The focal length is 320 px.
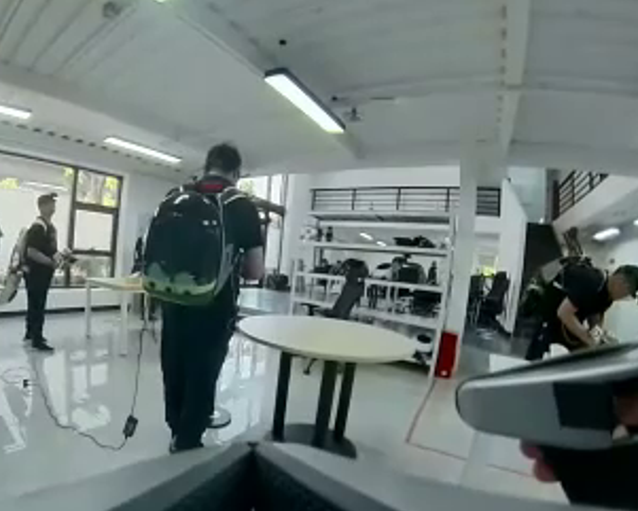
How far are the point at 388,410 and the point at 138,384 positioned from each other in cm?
204.2

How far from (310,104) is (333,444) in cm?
259.6

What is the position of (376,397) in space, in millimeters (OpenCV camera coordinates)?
(538, 1233, 2675)

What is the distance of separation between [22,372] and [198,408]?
196.8cm

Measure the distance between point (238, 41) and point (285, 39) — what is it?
0.36 meters

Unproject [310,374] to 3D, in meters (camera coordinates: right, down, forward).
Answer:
(-0.061, 1.183, 3.066)

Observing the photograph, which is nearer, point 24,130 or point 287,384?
point 287,384

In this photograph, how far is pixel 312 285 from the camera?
14.600 feet

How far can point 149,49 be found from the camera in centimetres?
228.5

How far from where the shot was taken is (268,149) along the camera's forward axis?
4.71 meters

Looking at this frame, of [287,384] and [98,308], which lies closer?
[287,384]

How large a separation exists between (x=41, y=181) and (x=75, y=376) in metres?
3.59

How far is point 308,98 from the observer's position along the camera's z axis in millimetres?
2567

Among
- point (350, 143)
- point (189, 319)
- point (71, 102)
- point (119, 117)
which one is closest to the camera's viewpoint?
point (189, 319)

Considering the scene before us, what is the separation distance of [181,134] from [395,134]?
2.74 m

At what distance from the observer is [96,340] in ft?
9.94

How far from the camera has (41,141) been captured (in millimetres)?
3584

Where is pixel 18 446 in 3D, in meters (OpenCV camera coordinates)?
(-1.538, 0.973, 1.017)

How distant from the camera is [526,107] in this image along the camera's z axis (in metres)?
2.98

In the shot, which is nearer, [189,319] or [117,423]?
[189,319]

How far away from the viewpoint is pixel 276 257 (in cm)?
589.3

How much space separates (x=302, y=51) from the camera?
246.3cm

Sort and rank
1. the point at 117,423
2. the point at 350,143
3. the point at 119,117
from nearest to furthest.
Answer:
1. the point at 117,423
2. the point at 119,117
3. the point at 350,143
